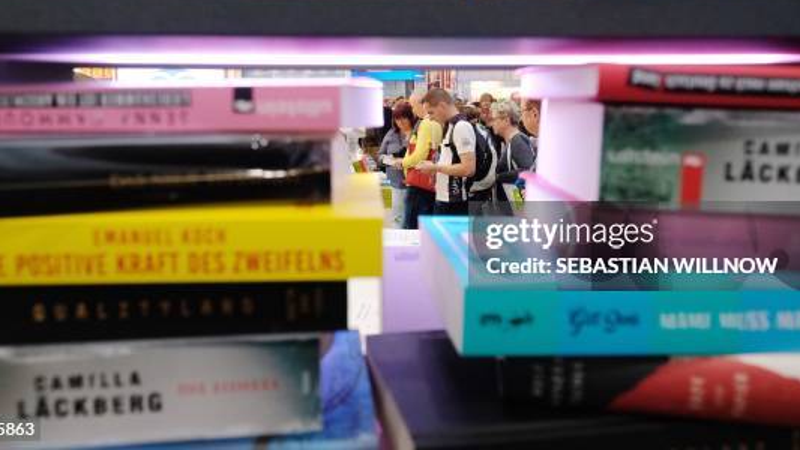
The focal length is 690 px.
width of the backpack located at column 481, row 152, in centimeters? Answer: I'd estimate 29.9 centimeters.
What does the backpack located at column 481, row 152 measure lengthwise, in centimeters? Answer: Roughly 48.7 centimeters.
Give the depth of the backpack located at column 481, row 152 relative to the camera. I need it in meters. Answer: About 4.879 meters.
